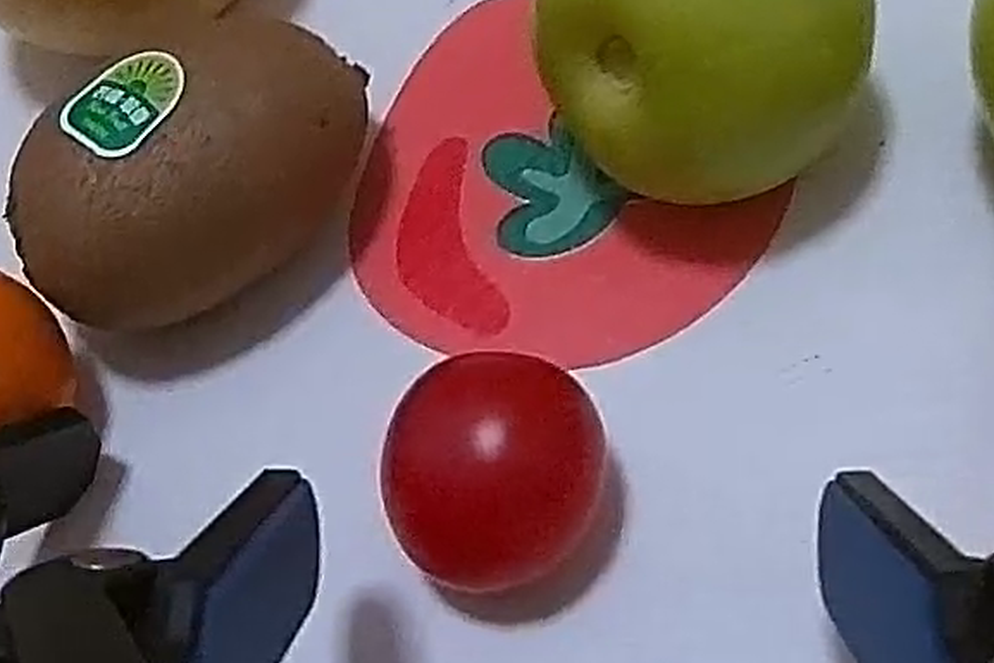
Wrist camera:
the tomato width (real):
3.1 cm
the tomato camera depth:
16.7 cm
